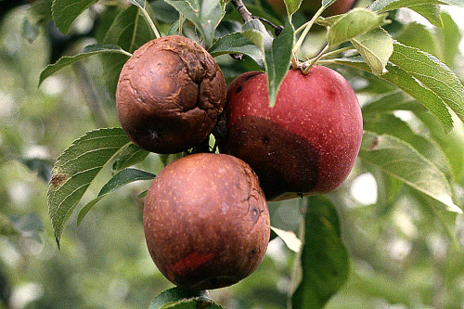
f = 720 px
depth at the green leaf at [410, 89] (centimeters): 42.5
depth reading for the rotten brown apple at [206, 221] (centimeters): 35.8
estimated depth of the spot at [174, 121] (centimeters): 37.6
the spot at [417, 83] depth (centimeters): 41.6
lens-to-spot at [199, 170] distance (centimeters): 37.2
